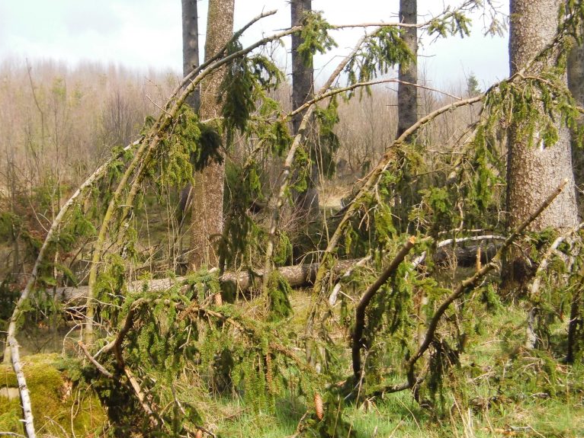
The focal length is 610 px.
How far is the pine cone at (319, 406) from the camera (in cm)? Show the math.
Edge pixels: (317, 392), (320, 420)
Physical size ~ 17.6 cm
Size in the image = sqrt((320 - 317)**2 + (420 - 392)**2) = 28 px
Distance from the camera = focal length * physical size / size in the image = 610 * 17.6 / 28 = 383.4 cm
